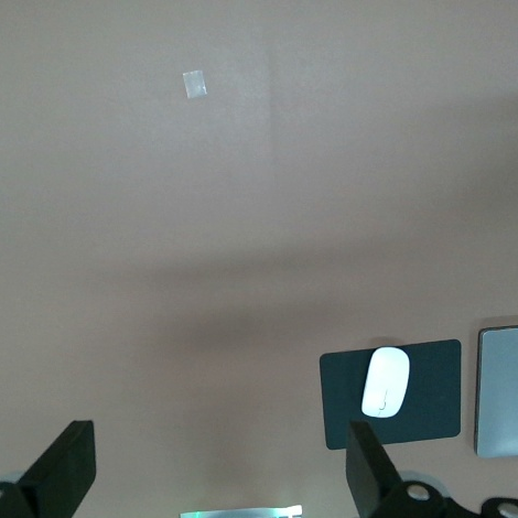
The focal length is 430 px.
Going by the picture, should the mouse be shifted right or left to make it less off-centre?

Left

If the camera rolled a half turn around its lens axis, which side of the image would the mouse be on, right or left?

Left

